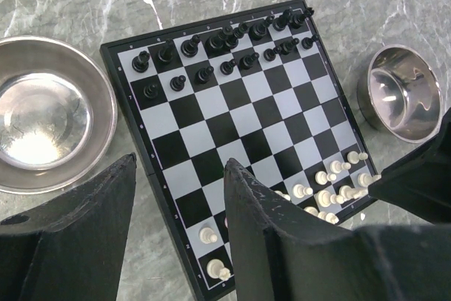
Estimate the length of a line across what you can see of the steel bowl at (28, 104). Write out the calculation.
Real span ≈ 13.7 cm
Edges: (27, 36), (27, 193)
Apparent span = 193 − 36 = 157 px
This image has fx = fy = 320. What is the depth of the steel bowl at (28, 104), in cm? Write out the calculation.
Depth = focal length × real span ÷ apparent span = 320 × 13.7 ÷ 157 = 27.9 cm
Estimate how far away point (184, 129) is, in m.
0.339
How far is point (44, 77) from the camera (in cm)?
31.2
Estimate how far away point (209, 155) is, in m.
0.343
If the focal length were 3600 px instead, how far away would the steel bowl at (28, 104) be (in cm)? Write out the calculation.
Depth = focal length × real span ÷ apparent span = 3600 × 13.7 ÷ 157 = 314.1 cm
